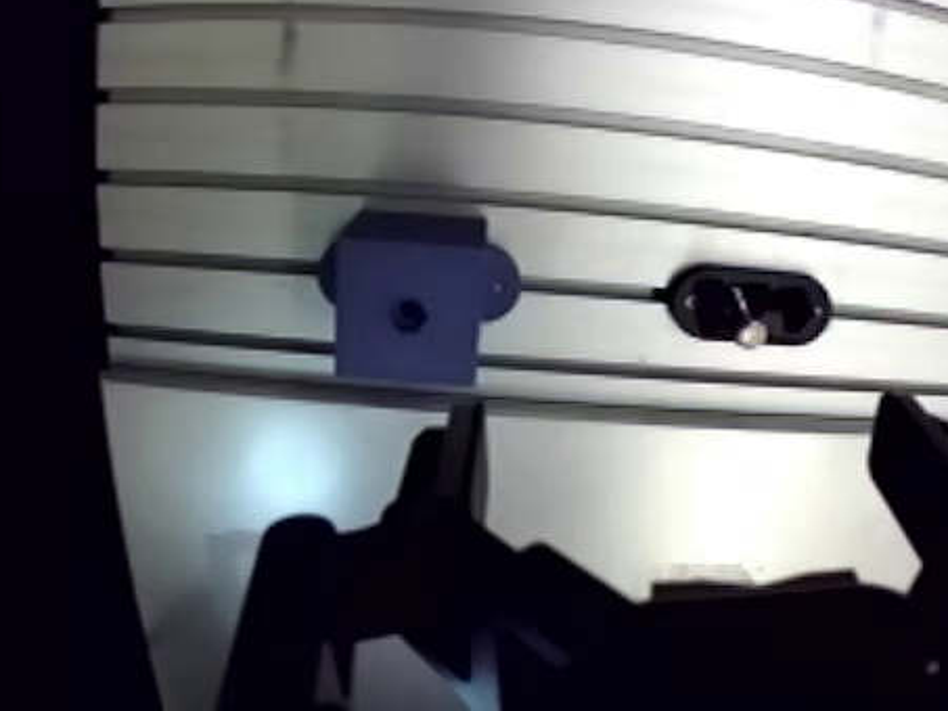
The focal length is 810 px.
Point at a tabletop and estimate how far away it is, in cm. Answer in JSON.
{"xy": [706, 90], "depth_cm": 44.2}
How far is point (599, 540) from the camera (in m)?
0.527
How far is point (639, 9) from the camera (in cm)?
42.4
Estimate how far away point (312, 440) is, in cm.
48.7
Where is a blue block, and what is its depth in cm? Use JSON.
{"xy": [365, 337], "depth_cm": 40.6}
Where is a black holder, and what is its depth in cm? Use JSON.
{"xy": [802, 306], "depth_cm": 45.8}
